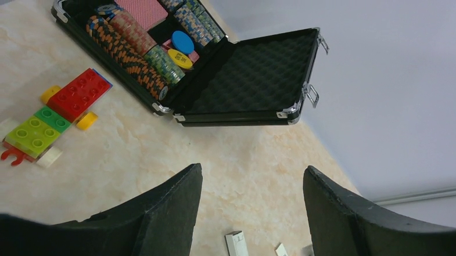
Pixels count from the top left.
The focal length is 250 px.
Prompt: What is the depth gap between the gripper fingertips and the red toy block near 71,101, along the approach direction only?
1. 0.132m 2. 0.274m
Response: 1. 0.132m

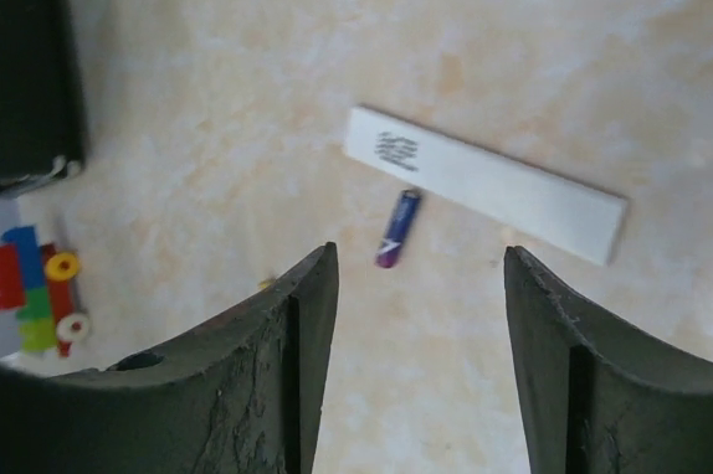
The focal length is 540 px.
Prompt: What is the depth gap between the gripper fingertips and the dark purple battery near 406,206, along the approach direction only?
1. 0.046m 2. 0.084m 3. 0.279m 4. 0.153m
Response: 2. 0.084m

